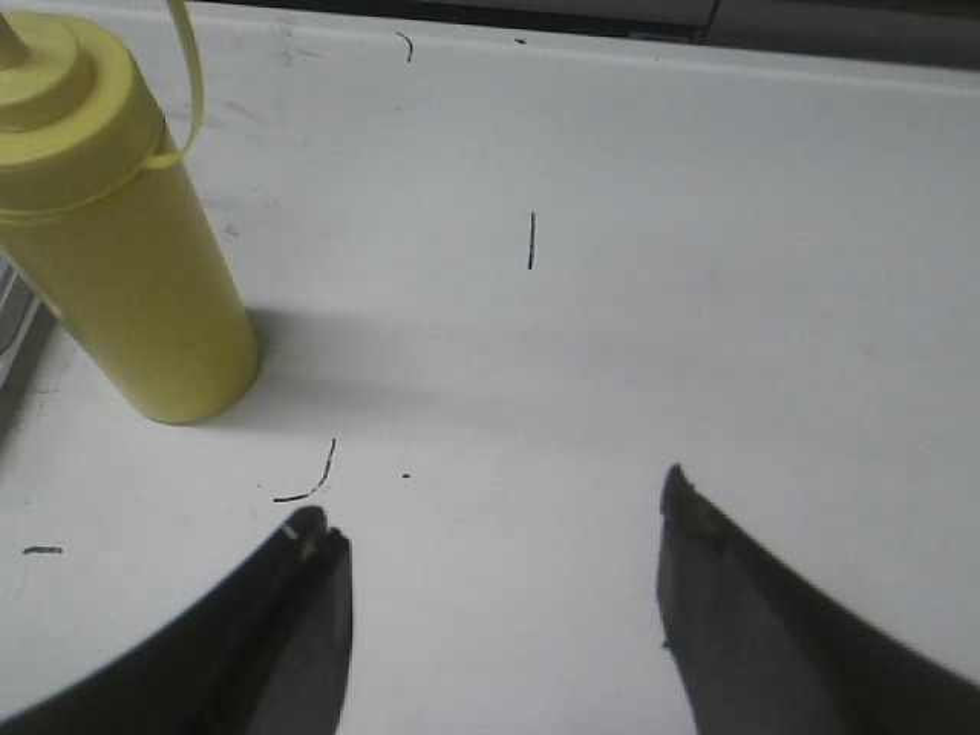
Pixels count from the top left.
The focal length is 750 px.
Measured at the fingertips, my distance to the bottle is 0.173 meters.
